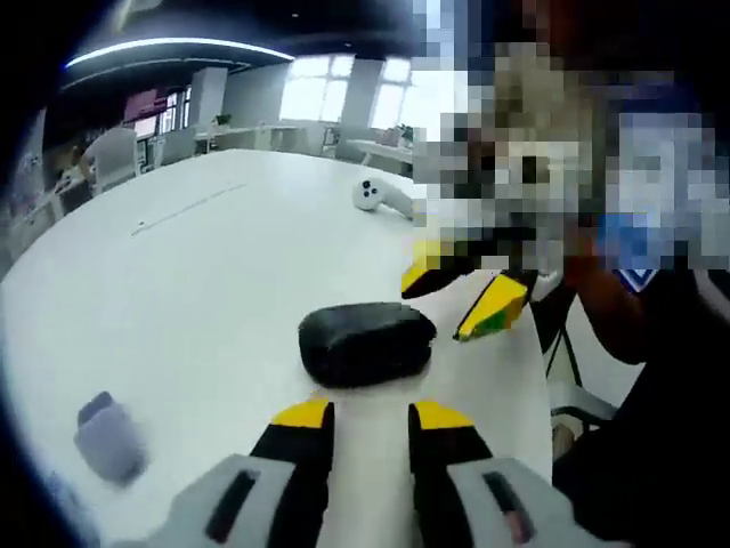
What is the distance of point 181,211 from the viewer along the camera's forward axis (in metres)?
0.31

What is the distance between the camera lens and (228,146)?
2.89 meters

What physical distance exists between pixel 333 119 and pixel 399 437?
487.6 centimetres

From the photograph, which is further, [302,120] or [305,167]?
[302,120]

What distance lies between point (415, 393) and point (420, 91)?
4.49 metres

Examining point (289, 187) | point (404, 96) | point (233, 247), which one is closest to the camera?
point (233, 247)

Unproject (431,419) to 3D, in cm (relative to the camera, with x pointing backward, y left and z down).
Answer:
(-8.4, -2.5, 5.2)

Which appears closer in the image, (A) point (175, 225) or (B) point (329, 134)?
(A) point (175, 225)

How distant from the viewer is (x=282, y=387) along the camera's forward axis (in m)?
0.14

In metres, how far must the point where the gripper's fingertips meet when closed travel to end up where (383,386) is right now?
0.04

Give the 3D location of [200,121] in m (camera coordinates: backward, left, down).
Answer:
(-3.339, 3.788, -3.752)

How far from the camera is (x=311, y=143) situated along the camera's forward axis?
3.86 metres

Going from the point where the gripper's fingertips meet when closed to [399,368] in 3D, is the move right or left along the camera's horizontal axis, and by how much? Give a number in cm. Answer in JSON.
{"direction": "right", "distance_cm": 2.3}

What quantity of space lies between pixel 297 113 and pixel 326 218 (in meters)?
4.96

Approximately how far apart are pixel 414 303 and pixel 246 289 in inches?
6.46

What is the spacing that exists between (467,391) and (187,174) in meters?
0.81

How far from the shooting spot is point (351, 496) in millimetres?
96

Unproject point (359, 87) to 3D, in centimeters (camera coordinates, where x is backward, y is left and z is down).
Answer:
(-317.8, 17.8, -362.6)

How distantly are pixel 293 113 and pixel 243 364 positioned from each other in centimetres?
524.7

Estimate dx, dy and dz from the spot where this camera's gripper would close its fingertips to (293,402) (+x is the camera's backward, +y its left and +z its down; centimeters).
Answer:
(-1.2, 4.6, 2.1)

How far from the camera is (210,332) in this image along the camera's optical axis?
0.16m

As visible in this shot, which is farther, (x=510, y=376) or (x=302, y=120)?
(x=302, y=120)

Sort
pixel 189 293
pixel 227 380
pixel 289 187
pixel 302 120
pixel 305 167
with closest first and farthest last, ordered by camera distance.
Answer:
pixel 227 380 < pixel 189 293 < pixel 289 187 < pixel 305 167 < pixel 302 120

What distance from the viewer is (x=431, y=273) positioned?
0.15 metres

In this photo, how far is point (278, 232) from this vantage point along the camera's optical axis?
299mm

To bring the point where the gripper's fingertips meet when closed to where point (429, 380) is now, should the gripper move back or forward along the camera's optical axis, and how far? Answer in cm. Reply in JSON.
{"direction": "forward", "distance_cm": 4.5}

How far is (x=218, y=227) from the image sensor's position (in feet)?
0.93
